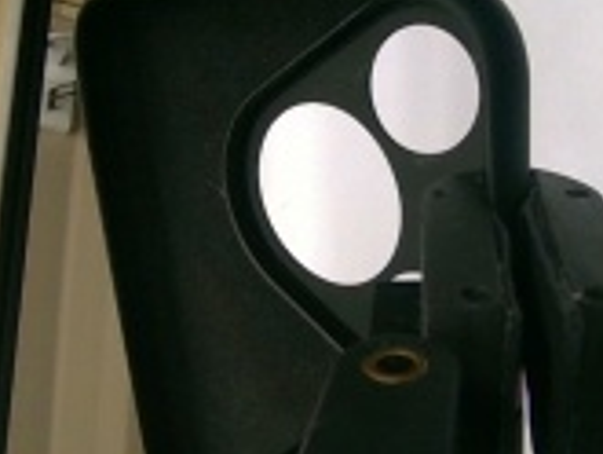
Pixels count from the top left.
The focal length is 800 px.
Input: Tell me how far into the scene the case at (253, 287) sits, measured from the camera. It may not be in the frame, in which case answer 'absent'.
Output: About 0.159 metres
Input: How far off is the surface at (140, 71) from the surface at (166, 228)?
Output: About 0.031 metres
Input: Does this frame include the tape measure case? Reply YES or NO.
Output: NO
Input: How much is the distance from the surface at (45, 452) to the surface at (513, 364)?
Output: About 1.453 metres
